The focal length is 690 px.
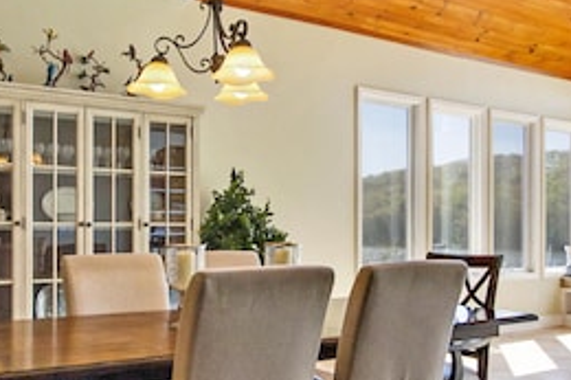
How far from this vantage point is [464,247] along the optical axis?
22.8 feet

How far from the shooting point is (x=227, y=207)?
15.7ft

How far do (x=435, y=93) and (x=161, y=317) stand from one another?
4.52 m

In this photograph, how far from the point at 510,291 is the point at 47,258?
194 inches

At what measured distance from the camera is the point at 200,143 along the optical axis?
5.08m

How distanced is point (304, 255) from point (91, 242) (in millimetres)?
1975

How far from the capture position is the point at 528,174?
754cm

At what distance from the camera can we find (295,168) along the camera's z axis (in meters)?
5.61

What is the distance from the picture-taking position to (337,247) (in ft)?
19.1

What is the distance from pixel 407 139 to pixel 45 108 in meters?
3.53

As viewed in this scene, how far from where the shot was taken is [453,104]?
266 inches

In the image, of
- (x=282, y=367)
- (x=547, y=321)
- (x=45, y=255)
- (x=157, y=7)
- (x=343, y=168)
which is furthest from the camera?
(x=547, y=321)

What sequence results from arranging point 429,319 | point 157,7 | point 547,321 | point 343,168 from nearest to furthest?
point 429,319 → point 157,7 → point 343,168 → point 547,321

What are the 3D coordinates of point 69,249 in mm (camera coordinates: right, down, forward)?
(-1325, 368, 4178)

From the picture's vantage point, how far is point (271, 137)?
5476mm

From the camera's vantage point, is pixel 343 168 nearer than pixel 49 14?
No

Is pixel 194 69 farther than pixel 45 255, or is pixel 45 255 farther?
pixel 194 69

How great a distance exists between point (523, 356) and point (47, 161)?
4.17m

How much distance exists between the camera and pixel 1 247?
396 cm

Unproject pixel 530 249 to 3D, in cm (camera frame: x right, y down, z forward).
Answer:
(261, 65, 745)

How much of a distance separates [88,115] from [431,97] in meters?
3.51

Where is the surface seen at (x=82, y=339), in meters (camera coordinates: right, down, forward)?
(-0.67, 0.50, 2.25)
